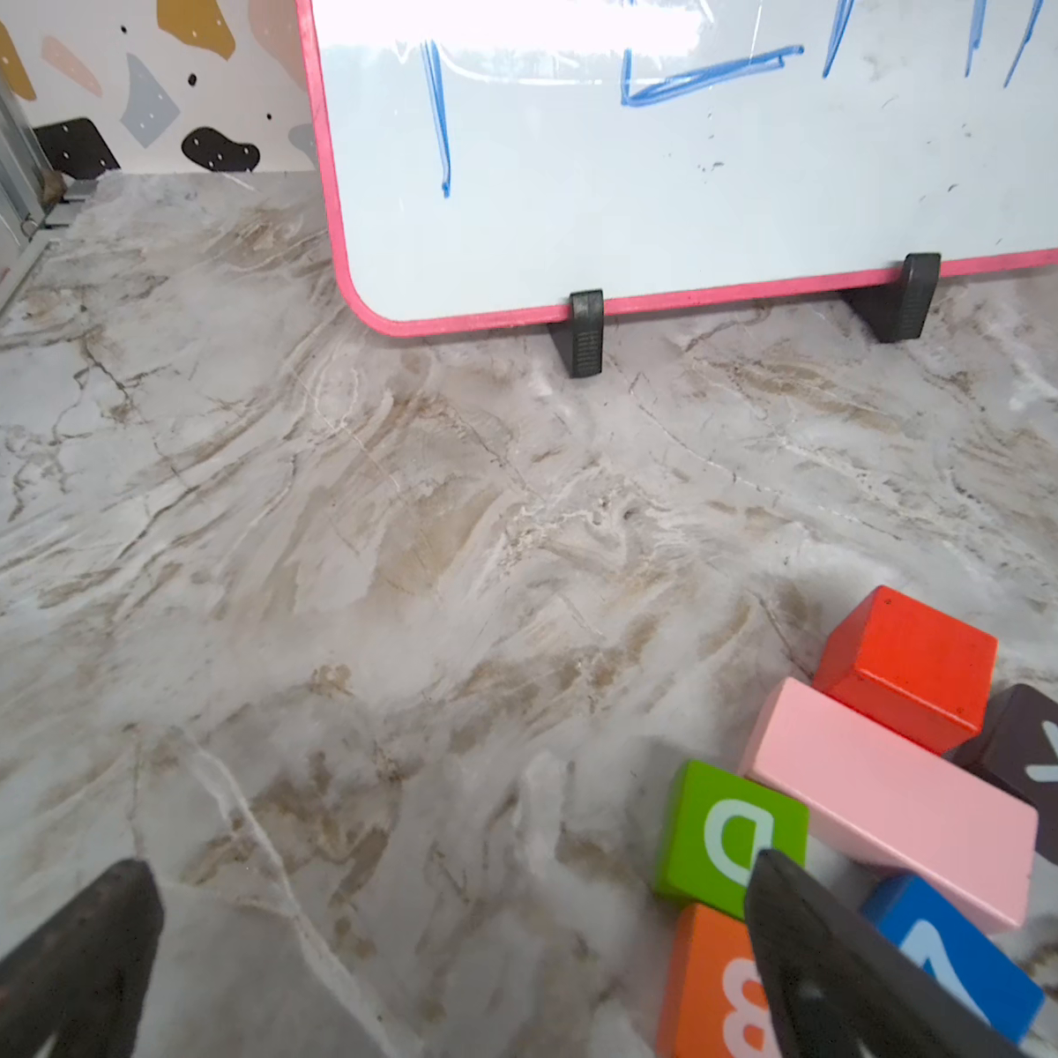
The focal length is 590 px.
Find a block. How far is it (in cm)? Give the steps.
Pixel: (898, 809)
Edges: (866, 864), (926, 753)
Apparent size = √((926 − 866)² + (864 − 753)²) = 126 px
Physical size ≈ 3.0 cm
Distance from the camera = focal length × physical size ÷ apparent size = 590 × 3.0 ÷ 126 = 14.0 cm
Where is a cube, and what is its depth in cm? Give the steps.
Pixel: (728, 817)
Edges: (713, 906), (752, 782)
Apparent size = √((752 − 713)² + (906 − 782)²) = 130 px
Physical size ≈ 2.9 cm
Distance from the camera = focal length × physical size ÷ apparent size = 590 × 2.9 ÷ 130 = 13.2 cm
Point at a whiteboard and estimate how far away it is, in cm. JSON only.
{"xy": [669, 152], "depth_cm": 22.4}
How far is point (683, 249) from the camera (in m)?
0.238
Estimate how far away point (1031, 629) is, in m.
0.182
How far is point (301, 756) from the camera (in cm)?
16.9
